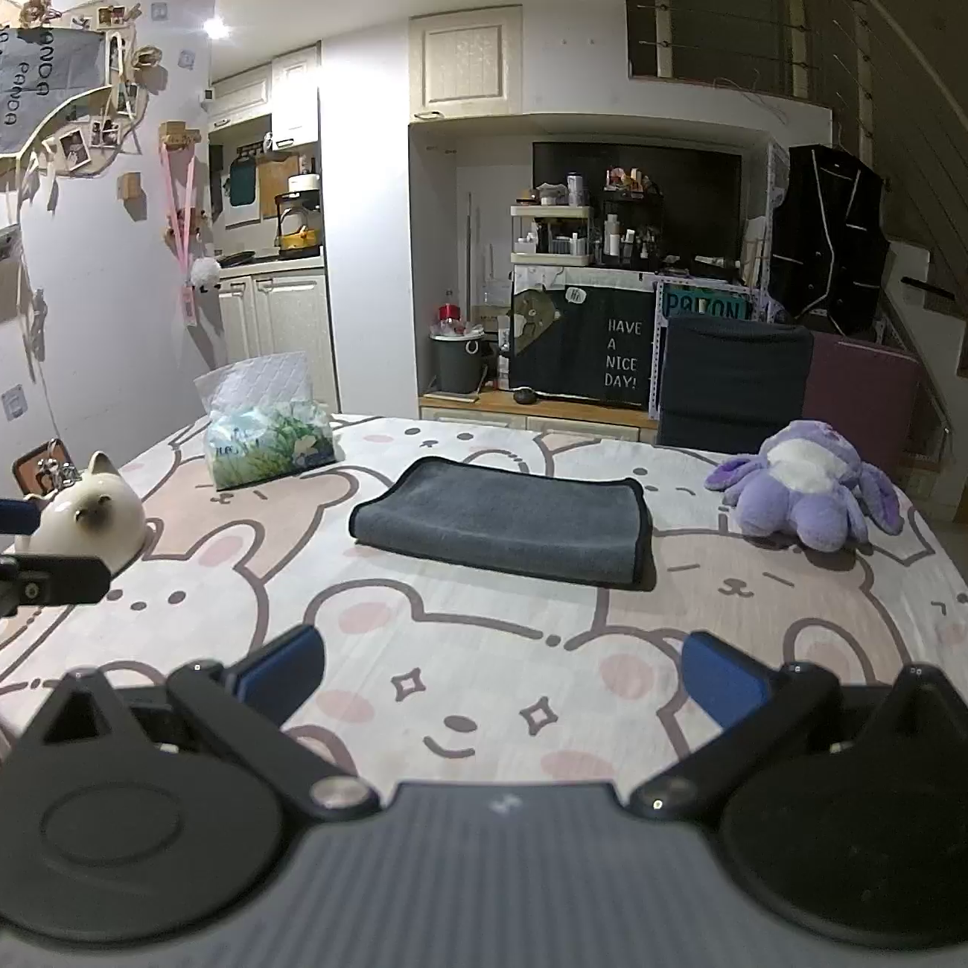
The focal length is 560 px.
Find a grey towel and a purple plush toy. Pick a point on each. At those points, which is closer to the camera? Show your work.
Grey towel: at (453, 512), depth ≈ 60.6 cm
Purple plush toy: at (796, 488), depth ≈ 54.7 cm
Compare the depths: 54.7 < 60.6
Answer: purple plush toy
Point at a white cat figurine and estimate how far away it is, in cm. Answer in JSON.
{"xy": [97, 515], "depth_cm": 48.1}
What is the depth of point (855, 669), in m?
0.395
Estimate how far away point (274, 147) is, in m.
2.055
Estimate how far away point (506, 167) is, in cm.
228.3
